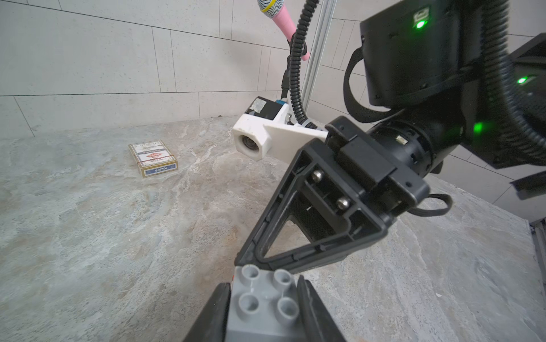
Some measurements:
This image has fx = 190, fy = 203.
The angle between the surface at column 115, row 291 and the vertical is 90 degrees.
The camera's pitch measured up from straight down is 59 degrees.
